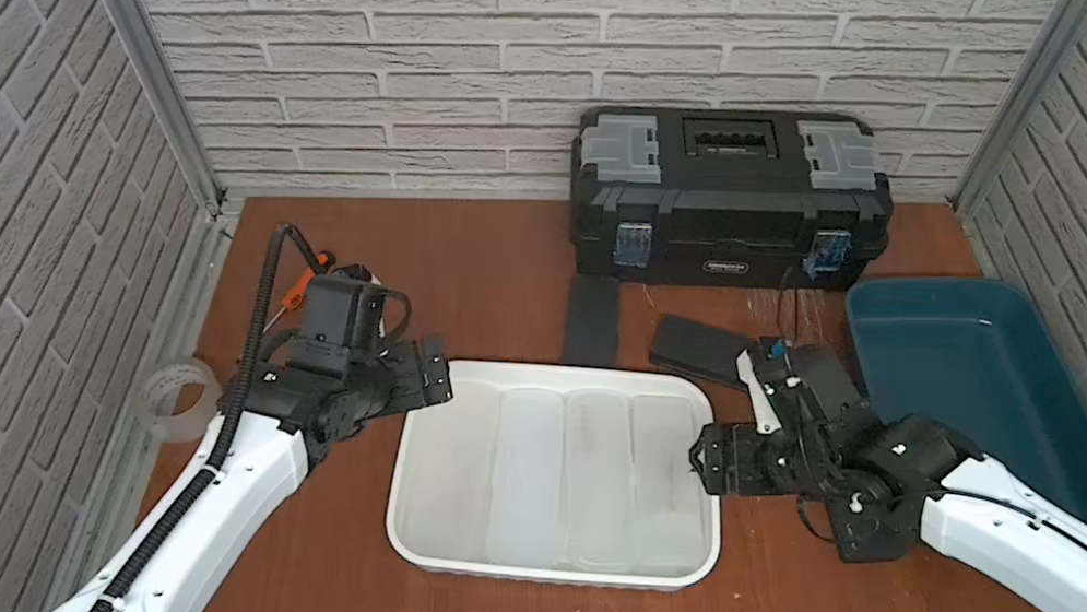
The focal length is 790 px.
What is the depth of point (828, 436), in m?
0.61
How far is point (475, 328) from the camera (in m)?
1.08
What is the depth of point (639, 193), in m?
1.00
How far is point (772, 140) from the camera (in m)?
1.06
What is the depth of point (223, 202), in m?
1.25
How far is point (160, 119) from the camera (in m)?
1.12
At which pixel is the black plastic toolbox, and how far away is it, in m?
(662, 195), 0.998 m
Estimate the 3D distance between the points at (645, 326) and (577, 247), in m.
0.14
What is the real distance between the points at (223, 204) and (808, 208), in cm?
87.9
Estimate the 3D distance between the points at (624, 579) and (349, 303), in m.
0.42
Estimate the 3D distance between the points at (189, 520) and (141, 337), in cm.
70.4
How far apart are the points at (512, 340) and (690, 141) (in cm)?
35.8
